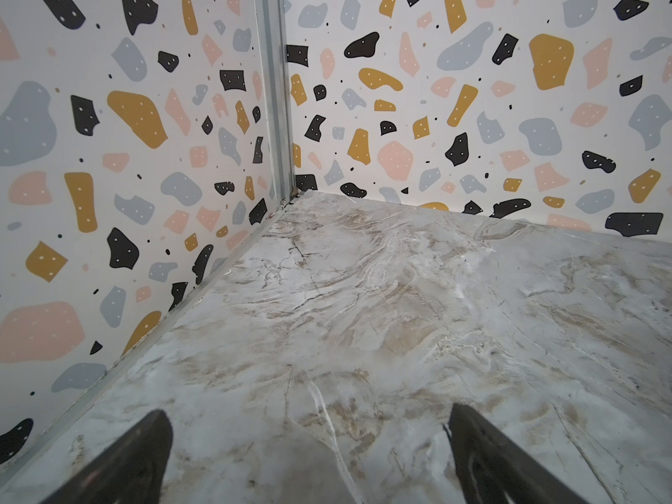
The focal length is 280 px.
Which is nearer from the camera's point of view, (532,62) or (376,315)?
(376,315)

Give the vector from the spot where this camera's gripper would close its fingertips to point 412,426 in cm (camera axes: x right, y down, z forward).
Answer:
(6.3, 6.1, 11.0)

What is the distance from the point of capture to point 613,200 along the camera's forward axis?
1.416 feet

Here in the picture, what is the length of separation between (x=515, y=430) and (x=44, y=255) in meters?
0.384

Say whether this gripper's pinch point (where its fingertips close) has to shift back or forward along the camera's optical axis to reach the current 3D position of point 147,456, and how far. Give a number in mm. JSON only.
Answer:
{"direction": "back", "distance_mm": 17}

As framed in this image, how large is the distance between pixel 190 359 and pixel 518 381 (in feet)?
0.898

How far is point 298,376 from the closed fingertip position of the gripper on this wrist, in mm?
144

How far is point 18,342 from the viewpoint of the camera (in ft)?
0.661

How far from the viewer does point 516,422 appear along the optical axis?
208 millimetres

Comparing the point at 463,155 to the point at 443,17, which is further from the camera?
the point at 463,155

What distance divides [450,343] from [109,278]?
0.336 m

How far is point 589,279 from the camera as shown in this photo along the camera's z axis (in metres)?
0.340

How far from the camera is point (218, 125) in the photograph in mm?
382

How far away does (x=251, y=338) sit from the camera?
256 mm

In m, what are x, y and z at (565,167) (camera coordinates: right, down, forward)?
(0.315, -0.109, 0.429)

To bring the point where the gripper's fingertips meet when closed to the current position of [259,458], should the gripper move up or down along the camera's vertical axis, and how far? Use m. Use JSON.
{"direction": "down", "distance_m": 0.074}

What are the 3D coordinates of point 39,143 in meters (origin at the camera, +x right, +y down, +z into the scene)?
(-0.233, -0.080, 0.204)

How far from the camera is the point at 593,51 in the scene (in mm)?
368

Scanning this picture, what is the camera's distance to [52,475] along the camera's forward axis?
0.534 feet

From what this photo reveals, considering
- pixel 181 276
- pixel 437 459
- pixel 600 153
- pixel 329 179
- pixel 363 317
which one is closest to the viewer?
pixel 437 459

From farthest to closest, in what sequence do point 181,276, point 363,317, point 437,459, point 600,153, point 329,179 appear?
1. point 329,179
2. point 600,153
3. point 181,276
4. point 363,317
5. point 437,459

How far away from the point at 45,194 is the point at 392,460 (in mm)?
324

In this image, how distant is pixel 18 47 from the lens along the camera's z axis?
188mm

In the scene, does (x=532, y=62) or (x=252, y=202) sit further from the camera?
(x=252, y=202)

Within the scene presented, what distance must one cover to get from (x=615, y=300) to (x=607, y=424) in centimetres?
15.5

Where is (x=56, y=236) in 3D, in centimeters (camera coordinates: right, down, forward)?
(-23.9, -1.3, 22.1)

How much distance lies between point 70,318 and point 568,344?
0.449 metres
